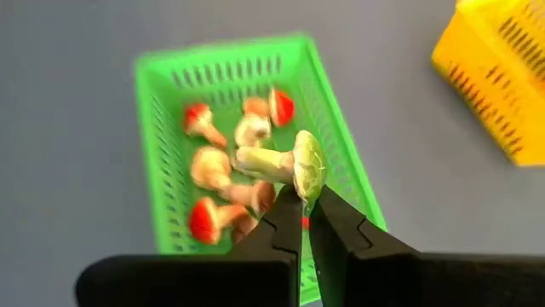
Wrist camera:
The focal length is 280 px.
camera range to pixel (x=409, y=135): 23.6 centimeters.
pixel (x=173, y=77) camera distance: 17.8 centimeters.
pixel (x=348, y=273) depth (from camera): 6.1 centimeters.
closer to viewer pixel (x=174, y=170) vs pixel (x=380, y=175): Pixel (x=174, y=170).
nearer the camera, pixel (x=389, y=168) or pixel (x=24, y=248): Pixel (x=24, y=248).
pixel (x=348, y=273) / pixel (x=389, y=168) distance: 18.0 centimeters.
